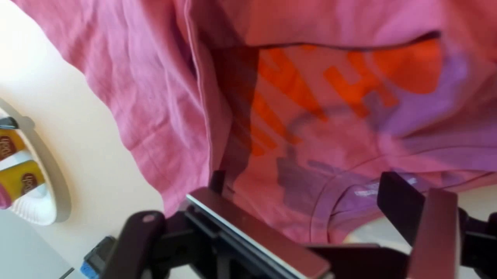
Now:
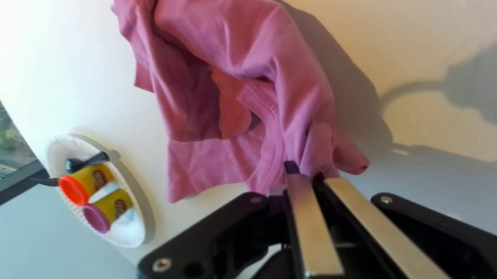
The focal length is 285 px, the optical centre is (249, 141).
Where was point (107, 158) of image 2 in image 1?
[15, 125]
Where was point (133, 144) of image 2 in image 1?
[49, 115]
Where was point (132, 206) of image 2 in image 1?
[44, 182]
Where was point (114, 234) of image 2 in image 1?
[23, 206]
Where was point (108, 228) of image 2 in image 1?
[9, 204]
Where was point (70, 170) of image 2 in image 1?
out of view
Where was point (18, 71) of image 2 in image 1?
out of view
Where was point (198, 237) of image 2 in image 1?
on the gripper
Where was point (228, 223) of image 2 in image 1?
on the gripper
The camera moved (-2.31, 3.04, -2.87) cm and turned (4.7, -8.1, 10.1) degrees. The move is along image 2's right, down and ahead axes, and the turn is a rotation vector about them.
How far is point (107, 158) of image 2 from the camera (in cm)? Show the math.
In image 1: (15, 125)
Lens distortion: small
Corrected for the turn = (15, 125) rotated by (-4.7, 8.1, -10.1) degrees = (78, 183)
Disparity in x = 78 - 107 = -29 px
Pixels from centre = 78 - 249 = -171 px
Depth = (focal length * move right - pixels from centre * move ahead) / disparity = (285 * (-2.31) - (-171) * (-2.87)) / (-29) = (-658.35 - 490.77) / (-29) = -1149.12 / (-29) = 39.6 cm
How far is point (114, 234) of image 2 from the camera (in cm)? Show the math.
In image 1: (23, 206)
Lens distortion: small
Corrected for the turn = (23, 206) rotated by (-4.7, 8.1, -10.1) degrees = (93, 257)
Disparity in y = 257 - 234 = 23 px
Pixels from centre = 257 - 141 = 116 px
Depth = (focal length * move down - pixels from centre * move ahead) / disparity = (285 * 3.04 - 116 * (-2.87)) / 23 = (866.4 - (-332.92)) / 23 = 1199.32 / 23 = 52.1 cm
